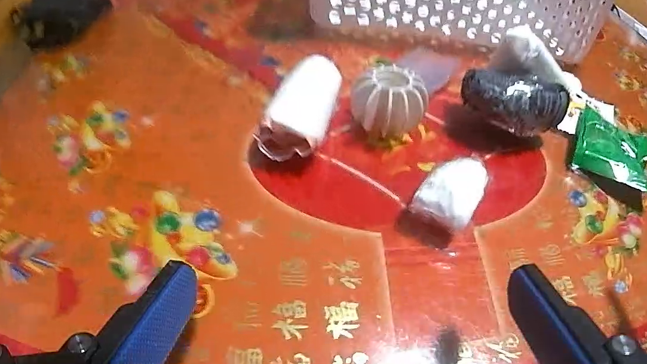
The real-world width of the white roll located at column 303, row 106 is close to 0.03 metres.
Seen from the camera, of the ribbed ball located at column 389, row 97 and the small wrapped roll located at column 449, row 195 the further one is the ribbed ball.
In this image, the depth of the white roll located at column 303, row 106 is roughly 0.18 metres.
